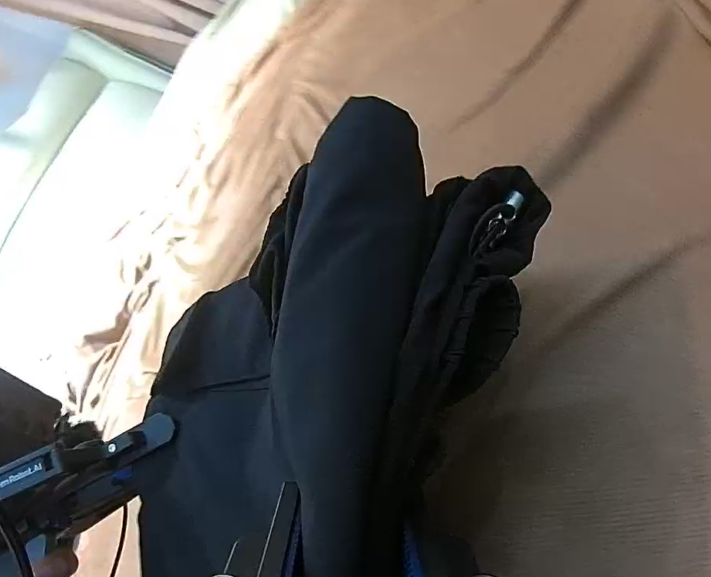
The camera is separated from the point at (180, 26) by 155 cm.
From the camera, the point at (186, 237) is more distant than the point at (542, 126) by 43 cm.
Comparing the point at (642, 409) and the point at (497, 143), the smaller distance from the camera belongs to the point at (642, 409).
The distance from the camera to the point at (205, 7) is 147 cm.
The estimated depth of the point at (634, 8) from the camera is 18 cm.
